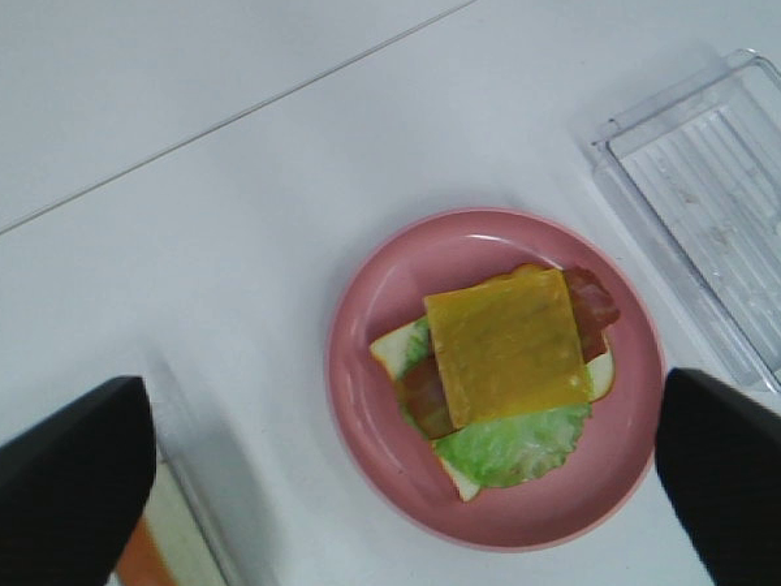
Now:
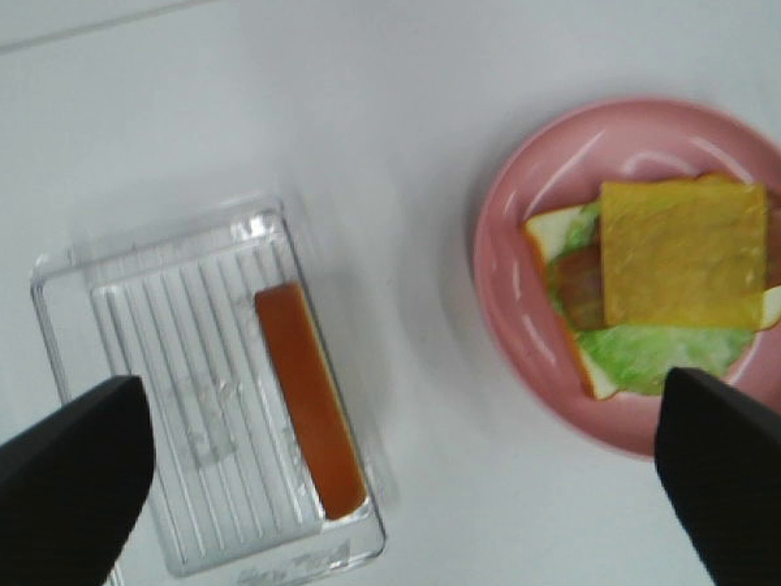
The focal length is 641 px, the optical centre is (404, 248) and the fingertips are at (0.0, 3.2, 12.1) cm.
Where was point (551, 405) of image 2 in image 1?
[422, 520]
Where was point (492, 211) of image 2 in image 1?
[340, 342]
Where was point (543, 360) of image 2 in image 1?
[412, 474]
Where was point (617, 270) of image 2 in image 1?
[454, 374]
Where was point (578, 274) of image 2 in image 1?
[422, 385]
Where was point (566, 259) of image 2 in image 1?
[409, 374]
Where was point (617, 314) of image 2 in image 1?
[462, 416]
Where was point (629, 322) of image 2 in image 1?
[474, 420]
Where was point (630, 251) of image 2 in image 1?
[461, 354]
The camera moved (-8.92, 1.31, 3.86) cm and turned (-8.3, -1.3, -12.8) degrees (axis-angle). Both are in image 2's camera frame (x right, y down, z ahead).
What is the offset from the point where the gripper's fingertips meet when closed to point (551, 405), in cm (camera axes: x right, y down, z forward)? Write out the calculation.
Same point in image 1: (422, 520)
Lens distortion: small
With the camera's turn undone = (422, 520) rotated by (8.3, 1.3, 12.8) degrees = (387, 416)
Disparity in x = 387 - 551 = -164 px
Pixels from centre = 387 - 404 = -17 px
Depth = (focal length * move right - pixels from centre * move ahead) / disparity = (641 * (-8.92) - (-17) * 3.86) / (-164) = (-5717.72 - (-65.62)) / (-164) = -5652.1 / (-164) = 34.5 cm
Right of the camera = (x - centre x) * depth / focal length = (551 - 404) * 34.5 / 641 = 7.9 cm
Down from the camera = (y - centre y) * depth / focal length = (405 - 248) * 34.5 / 641 = 8.5 cm
Offset = (right, down, depth) - fingertips = (7.9, 8.5, 34.5) - (0.0, 3.2, 12.1) = (7.9, 5.3, 22.4) cm
Is that point where the fingertips would close? no
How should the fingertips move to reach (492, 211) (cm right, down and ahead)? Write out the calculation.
Same point in image 1: (340, 342)
Lens distortion: small
With the camera's turn undone = (340, 342) rotated by (8.3, 1.3, 12.8) degrees = (346, 234)
Disparity in x = 346 - 492 = -146 px
Pixels from centre = 346 - 404 = -58 px
Depth = (focal length * move right - pixels from centre * move ahead) / disparity = (641 * (-8.92) - (-58) * 3.86) / (-146) = (-5717.72 - (-223.88)) / (-146) = -5493.84 / (-146) = 37.6 cm
Right of the camera = (x - centre x) * depth / focal length = (492 - 404) * 37.6 / 641 = 5.2 cm
Down from the camera = (y - centre y) * depth / focal length = (211 - 248) * 37.6 / 641 = -2.2 cm
Offset = (right, down, depth) - fingertips = (5.2, -2.2, 37.6) - (0.0, 3.2, 12.1) = (5.2, -5.4, 25.5) cm
Is that point where the fingertips would close? no
